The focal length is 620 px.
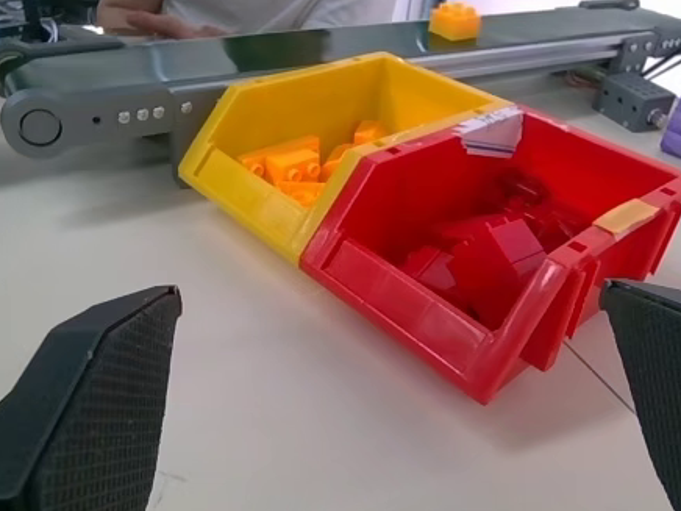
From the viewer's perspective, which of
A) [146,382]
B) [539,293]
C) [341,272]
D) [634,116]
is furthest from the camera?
[634,116]

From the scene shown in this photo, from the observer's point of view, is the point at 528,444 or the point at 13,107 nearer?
the point at 528,444

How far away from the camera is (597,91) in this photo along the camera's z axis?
0.627 m

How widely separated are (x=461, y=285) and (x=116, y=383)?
237 millimetres

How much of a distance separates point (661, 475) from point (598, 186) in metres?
0.297

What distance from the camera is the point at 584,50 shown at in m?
0.600

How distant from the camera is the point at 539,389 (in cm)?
29.8

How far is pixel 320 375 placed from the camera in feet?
0.969

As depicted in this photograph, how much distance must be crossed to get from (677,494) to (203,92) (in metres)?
0.373

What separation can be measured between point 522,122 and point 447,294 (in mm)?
140

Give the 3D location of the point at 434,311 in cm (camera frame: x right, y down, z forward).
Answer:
(4.2, 2.5, 27.3)

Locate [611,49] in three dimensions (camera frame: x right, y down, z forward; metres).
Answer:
(0.272, -0.207, 0.622)

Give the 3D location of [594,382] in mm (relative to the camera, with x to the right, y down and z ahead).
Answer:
(126, 63, 306)

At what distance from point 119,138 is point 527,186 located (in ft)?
0.834

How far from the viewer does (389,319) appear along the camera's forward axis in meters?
0.283

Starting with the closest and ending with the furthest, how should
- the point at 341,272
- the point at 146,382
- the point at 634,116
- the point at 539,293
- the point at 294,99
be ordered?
the point at 146,382 → the point at 539,293 → the point at 341,272 → the point at 294,99 → the point at 634,116

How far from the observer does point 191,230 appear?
39.3 cm

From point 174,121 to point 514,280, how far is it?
243 millimetres

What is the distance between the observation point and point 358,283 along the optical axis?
0.296 metres

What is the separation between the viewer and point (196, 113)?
1.326 feet

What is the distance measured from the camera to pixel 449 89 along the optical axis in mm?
416

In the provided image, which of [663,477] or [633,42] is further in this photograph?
[633,42]
